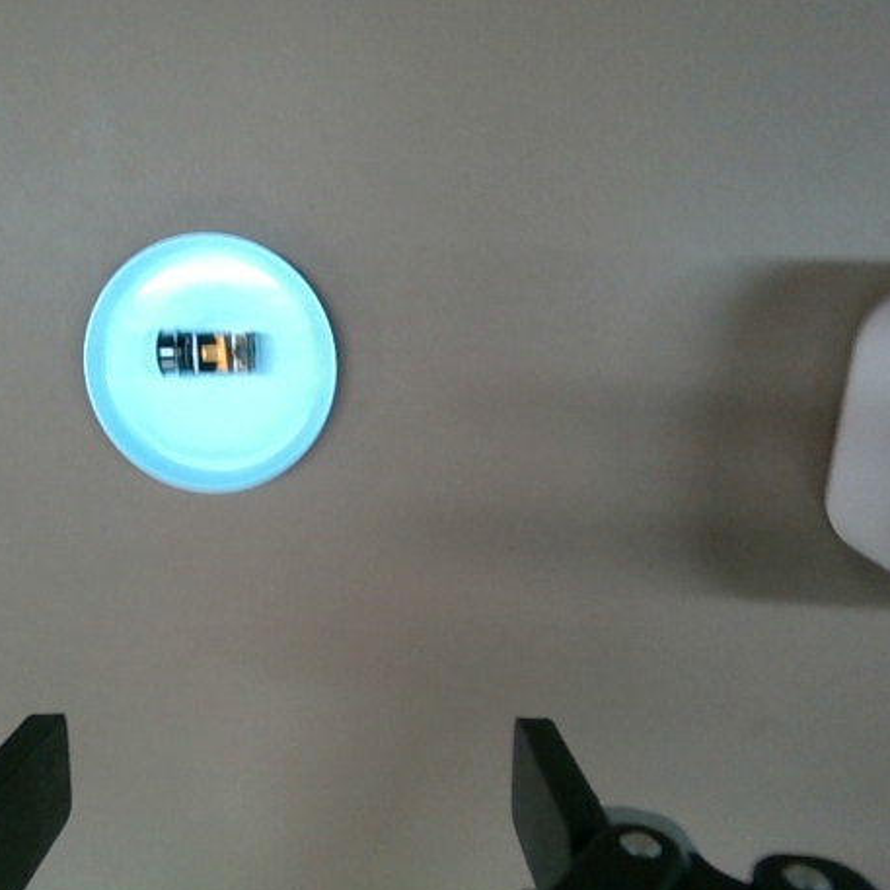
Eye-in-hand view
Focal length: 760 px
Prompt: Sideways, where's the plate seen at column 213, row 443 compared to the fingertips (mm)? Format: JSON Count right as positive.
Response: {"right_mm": -86}

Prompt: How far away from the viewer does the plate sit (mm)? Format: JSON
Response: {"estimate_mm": 575}

